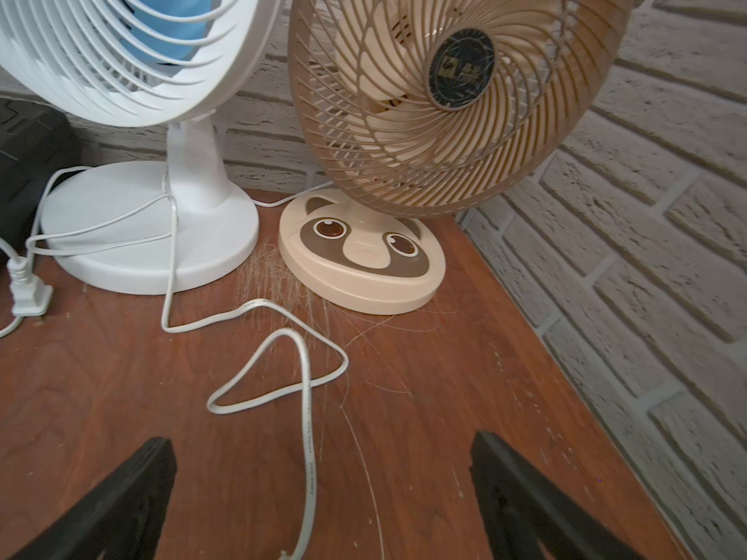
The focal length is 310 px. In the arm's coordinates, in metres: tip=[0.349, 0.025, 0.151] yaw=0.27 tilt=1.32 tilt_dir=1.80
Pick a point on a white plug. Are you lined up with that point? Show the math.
White plug: at (32, 292)
Going straight down, the gripper lands at: (288, 555)
Gap right in the image ≈ -0.209 m
Gap up in the image ≈ 0.129 m
Image right, in the arm's axes = (cos(yaw), sin(yaw)) = (cos(0.27), sin(0.27)) = (0.964, 0.267)
Image up, in the arm's axes = (-sin(yaw), cos(yaw)) = (-0.267, 0.964)
Move = gap right × image right + gap up × image up = -0.209 × (0.964, 0.267) + 0.129 × (-0.267, 0.964) = (-0.236, 0.069) m
New position = tip + move = (0.349, 0.025) + (-0.236, 0.069) = (0.113, 0.094) m
Distance to move = √((-0.236)² + 0.069²) = 0.246 m
Lined up (within 0.02 m)? 0.246 ≥ 0.02, so no
